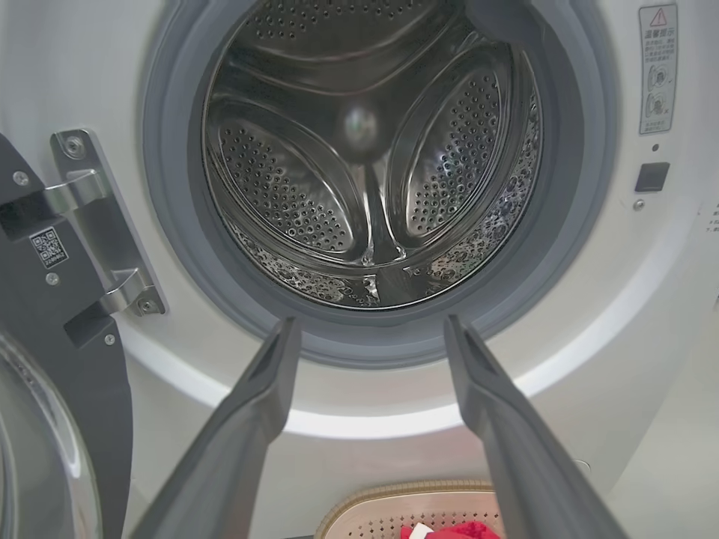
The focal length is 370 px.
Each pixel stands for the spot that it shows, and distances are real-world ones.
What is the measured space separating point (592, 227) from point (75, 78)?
1.231 ft

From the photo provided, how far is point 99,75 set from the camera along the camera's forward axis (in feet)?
0.732

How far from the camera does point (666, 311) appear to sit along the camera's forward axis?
31.8cm

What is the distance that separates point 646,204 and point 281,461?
414 millimetres

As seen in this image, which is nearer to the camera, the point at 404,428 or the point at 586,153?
the point at 586,153

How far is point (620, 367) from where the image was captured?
1.173 feet

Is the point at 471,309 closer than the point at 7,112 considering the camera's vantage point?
No

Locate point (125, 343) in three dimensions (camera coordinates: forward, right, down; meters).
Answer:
(0.306, -0.197, 0.063)

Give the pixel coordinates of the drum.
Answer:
(367,165)

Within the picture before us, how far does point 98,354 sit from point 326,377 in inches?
7.62

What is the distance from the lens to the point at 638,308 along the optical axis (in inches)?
12.41

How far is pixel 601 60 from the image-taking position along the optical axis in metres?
0.231

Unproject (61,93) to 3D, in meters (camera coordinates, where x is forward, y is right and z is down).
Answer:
(0.220, -0.179, -0.106)

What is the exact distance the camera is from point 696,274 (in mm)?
298

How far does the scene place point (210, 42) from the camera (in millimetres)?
217

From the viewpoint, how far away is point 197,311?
31.6cm

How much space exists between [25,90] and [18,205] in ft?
0.236
